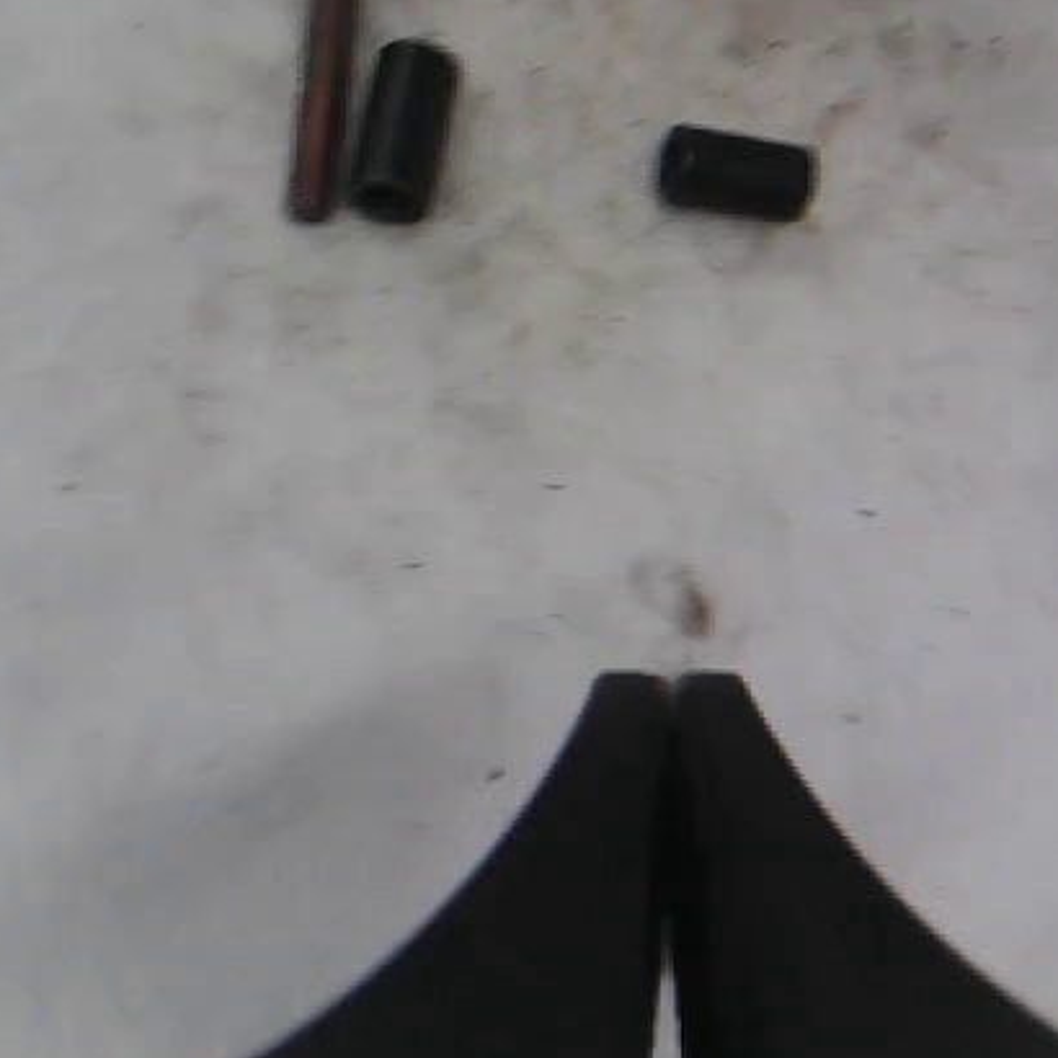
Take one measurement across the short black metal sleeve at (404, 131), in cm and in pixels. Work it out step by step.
True size ≈ 1.7 cm
Opposite edges: (362, 123), (446, 140)
Size in the image = sqrt((446 - 362)^2 + (140 - 123)^2) = 86 px
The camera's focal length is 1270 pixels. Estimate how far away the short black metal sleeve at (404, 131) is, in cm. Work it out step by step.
Distance from the camera = focal length * true size / size in the image = 1270 * 1.7 / 86 = 25.1 cm
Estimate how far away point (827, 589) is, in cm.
28.2
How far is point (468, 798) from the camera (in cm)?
23.9
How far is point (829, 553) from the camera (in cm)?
28.6
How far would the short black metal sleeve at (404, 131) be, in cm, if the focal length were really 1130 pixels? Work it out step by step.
Distance from the camera = focal length * true size / size in the image = 1130 * 1.7 / 86 = 22.3 cm
